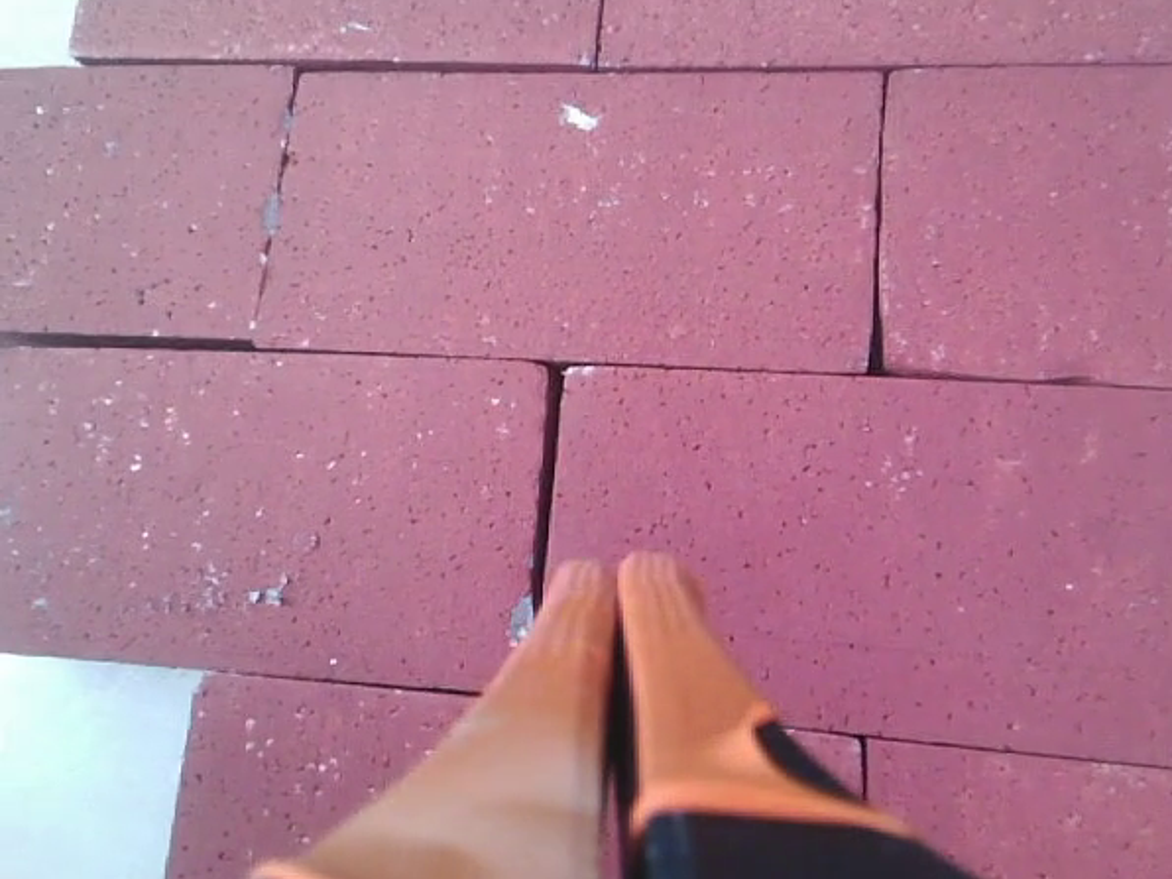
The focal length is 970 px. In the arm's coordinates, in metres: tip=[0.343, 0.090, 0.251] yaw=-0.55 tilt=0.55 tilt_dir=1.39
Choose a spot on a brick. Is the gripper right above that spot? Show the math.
Brick: pixel (1072, 219)
Spot straight below the gripper: (748, 561)
Error right in the picture ≈ 0.114 m
Error up in the picture ≈ 0.123 m
Picture right, in the arm's axes = (cos(yaw), sin(yaw)) = (cos(-0.55), sin(-0.55)) = (0.853, -0.523)
Picture up, in the arm's axes = (-sin(yaw), cos(yaw)) = (0.523, 0.853)
Move = error right · picture right + error up · picture up = 0.114 · (0.853, -0.523) + 0.123 · (0.523, 0.853) = (0.162, 0.045) m
New position = tip + move = (0.343, 0.090) + (0.162, 0.045) = (0.505, 0.135) m
Distance to move = √(0.162² + 0.045²) = 0.168 m
Lined up (within 0.02 m)? 0.168 ≥ 0.02, so no
